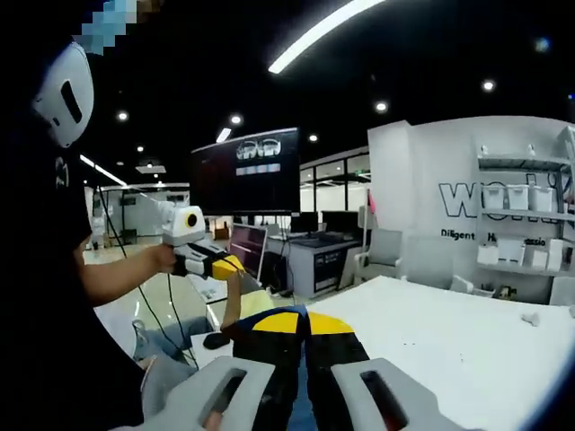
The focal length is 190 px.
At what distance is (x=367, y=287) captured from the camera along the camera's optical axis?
1.021 m

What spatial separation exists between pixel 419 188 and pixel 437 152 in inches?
24.89

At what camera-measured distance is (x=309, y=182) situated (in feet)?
16.434

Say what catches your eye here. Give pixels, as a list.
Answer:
- white table (449,346)
- garment (235,300)

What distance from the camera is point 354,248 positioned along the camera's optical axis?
2569 mm

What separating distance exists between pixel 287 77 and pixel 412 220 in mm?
2550

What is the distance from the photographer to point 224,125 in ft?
9.975

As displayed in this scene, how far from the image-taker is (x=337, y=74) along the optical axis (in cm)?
185.5

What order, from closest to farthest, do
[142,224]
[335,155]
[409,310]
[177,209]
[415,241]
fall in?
[177,209] → [409,310] → [415,241] → [335,155] → [142,224]

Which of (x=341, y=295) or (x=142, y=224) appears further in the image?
(x=142, y=224)

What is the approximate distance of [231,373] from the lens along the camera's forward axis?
0.155 ft

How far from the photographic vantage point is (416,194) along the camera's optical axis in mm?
2262

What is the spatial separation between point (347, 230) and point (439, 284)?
203.5 centimetres

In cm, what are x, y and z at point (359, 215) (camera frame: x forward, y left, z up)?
(279.6, -94.5, 14.6)

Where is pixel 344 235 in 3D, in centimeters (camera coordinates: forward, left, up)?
(277.6, -69.6, -16.5)

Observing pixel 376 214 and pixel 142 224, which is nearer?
pixel 376 214

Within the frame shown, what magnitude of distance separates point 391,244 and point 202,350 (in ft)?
8.035

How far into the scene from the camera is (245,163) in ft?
2.502
